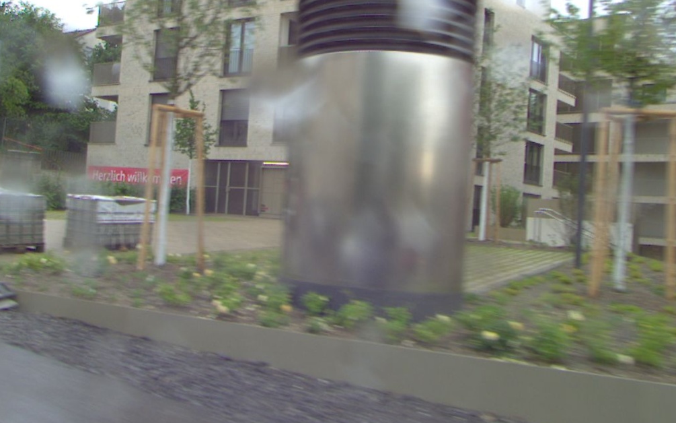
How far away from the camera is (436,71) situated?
5.79m

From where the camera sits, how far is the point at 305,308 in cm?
597

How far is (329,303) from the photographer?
577 centimetres

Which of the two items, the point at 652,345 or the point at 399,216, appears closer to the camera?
the point at 652,345

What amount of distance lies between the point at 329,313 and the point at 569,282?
473 cm

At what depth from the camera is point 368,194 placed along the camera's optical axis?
5.74m

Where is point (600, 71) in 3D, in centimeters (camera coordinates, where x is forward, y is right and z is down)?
(868, 322, -168)

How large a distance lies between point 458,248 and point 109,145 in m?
28.1

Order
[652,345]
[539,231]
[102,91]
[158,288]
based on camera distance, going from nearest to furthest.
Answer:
[652,345] → [158,288] → [539,231] → [102,91]

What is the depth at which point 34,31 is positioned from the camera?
40.8 metres

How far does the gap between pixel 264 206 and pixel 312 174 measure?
21052 millimetres

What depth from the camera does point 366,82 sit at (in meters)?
5.74

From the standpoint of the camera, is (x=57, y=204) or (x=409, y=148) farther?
(x=57, y=204)

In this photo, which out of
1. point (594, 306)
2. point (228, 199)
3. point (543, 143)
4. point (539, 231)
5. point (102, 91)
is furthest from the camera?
point (543, 143)

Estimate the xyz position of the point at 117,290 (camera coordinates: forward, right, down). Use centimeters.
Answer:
(655, -224, 77)

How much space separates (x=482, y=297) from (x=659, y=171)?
50622 mm

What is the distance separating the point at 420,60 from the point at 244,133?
73.9 feet

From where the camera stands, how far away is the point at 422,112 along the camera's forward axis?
570cm

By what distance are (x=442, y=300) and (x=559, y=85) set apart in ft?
129

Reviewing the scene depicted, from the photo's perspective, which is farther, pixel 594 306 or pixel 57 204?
pixel 57 204

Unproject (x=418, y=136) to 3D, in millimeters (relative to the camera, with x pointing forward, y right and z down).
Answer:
(5750, 671, -614)

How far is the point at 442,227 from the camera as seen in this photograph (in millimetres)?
5888

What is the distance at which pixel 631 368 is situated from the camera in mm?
4955
